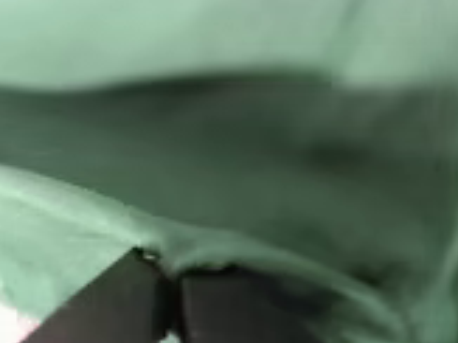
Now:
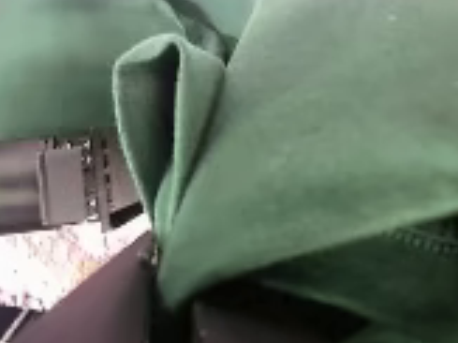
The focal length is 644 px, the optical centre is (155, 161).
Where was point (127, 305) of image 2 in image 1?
on the gripper
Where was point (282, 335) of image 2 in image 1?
on the gripper
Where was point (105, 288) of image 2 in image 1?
on the gripper
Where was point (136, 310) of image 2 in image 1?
on the gripper
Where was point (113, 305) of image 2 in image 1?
on the gripper
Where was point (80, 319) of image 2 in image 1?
on the gripper
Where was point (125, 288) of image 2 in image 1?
on the gripper
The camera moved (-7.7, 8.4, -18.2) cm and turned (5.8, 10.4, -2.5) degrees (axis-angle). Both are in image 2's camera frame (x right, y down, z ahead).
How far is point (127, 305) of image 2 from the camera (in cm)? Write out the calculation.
In image 1: it moves with the camera, so can't triangulate
Estimated depth: about 11.9 cm
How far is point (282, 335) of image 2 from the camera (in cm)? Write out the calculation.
In image 1: it moves with the camera, so can't triangulate
Estimated depth: about 10.6 cm
